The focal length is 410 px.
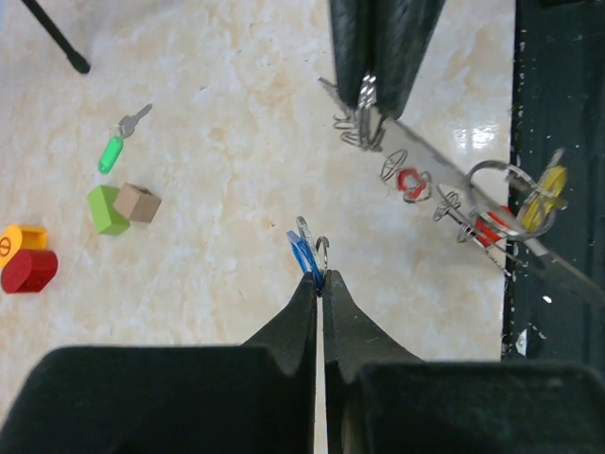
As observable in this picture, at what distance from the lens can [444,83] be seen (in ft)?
1.072

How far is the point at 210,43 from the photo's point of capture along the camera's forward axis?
44.2cm

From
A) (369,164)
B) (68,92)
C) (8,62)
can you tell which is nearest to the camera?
(369,164)

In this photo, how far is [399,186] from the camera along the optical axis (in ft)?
1.100

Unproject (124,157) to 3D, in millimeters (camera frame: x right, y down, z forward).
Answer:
(-206, -81, 482)

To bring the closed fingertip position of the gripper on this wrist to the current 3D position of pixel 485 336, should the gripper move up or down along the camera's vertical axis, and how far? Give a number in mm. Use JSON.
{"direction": "down", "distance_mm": 62}

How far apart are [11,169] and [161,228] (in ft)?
0.964

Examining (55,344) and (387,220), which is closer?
(387,220)

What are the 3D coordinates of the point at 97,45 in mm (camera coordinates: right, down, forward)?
(-257, -228, 524)

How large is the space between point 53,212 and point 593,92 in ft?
1.916

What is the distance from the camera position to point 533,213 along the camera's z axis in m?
0.282

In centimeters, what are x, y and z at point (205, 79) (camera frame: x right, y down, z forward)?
(-10.3, -15.7, 43.9)

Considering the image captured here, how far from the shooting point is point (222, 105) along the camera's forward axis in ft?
1.395

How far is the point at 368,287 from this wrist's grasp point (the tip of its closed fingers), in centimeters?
19.8

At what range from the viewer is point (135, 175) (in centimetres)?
47.1

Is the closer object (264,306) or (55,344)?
(264,306)

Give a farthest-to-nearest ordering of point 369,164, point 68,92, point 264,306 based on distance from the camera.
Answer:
point 68,92 > point 264,306 > point 369,164

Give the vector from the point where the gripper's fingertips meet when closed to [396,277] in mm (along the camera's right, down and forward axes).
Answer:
(69, 22, 180)

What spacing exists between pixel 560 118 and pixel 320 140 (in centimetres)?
19.1

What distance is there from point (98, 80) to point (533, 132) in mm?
492

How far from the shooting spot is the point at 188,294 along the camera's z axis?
42.0 cm

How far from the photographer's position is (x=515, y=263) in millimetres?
291

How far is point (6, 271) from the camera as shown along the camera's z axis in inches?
19.88

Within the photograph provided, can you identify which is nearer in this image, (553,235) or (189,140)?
(553,235)

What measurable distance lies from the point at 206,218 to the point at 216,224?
0.047 feet

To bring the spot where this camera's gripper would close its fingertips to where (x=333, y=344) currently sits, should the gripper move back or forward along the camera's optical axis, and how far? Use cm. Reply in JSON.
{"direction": "back", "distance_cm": 6.5}

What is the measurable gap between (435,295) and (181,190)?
0.914 feet
